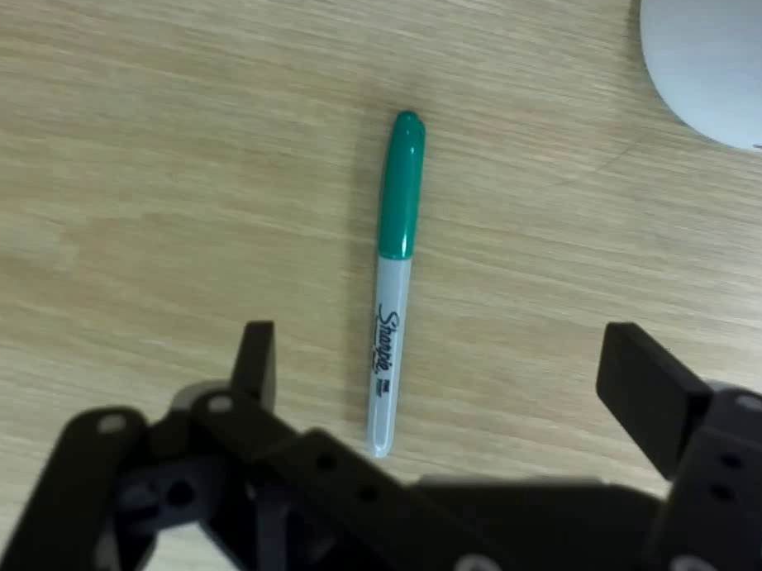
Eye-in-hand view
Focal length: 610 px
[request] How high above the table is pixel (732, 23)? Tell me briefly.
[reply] Its height is 3.7 cm.
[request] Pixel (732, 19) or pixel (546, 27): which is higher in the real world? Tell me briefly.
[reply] Pixel (732, 19) is higher.
